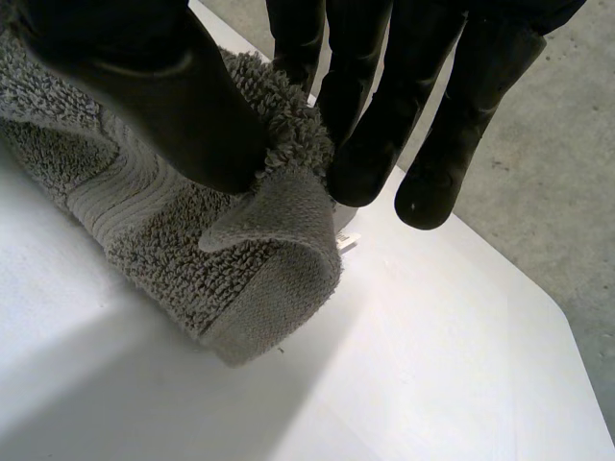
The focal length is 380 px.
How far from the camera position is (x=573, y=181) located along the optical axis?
1.900ft

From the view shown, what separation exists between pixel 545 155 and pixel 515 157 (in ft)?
0.14

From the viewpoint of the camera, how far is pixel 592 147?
1.829ft

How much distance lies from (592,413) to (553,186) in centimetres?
34.0

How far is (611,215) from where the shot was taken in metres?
0.57

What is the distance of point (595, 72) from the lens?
534mm

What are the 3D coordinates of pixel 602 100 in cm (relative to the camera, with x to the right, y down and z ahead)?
(42.8, -18.3, 53.9)

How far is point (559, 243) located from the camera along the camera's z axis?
60.8 centimetres

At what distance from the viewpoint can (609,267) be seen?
58.8cm

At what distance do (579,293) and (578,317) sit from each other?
43 mm

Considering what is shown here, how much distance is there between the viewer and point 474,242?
23.49 inches

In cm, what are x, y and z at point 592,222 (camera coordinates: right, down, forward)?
(44.8, -0.8, 58.2)

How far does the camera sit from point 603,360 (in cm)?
62.5

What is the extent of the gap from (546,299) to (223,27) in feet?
2.46

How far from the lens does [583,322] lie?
622 mm

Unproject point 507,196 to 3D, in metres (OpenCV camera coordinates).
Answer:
(0.337, -0.051, 0.624)

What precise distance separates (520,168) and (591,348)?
32.6cm

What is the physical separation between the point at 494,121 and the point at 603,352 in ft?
1.39
